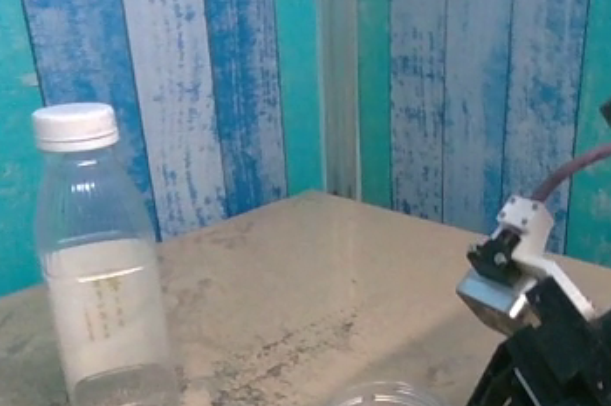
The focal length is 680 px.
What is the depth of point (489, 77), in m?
0.730
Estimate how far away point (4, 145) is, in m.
0.598
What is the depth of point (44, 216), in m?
0.345
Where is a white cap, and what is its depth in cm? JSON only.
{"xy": [74, 126], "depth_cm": 32.9}
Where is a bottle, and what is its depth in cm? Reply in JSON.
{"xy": [96, 251], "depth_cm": 35.1}
